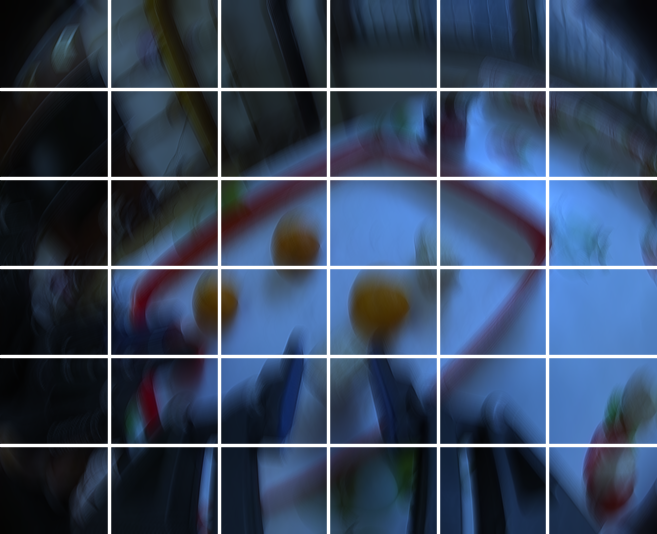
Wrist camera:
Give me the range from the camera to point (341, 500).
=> 9.8 cm from the camera.
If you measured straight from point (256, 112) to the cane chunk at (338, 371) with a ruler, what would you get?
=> Best guess: 208.3 cm.
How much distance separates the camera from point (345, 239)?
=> It's about 20.2 cm away.
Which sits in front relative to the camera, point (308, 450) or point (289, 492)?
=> I'd say point (289, 492).
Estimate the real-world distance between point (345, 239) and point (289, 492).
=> Looks like 17.8 cm.
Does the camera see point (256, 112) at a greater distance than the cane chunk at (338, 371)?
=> Yep.
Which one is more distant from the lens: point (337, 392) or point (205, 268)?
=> Point (205, 268) is more distant.
